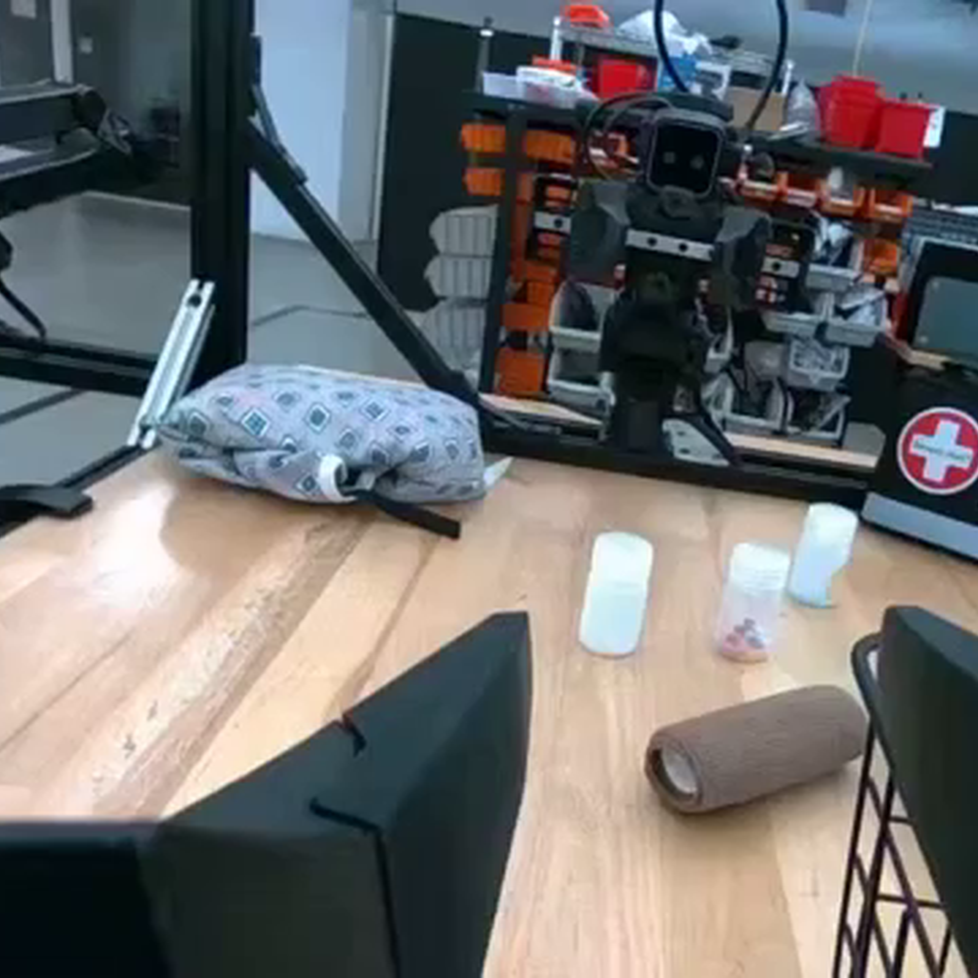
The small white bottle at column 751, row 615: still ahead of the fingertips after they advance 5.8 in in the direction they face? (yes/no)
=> Yes.
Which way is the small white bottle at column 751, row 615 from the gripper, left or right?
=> Right.
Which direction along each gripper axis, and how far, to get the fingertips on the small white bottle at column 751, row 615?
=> Right 2.5 in; down 7.1 in; forward 13.3 in.
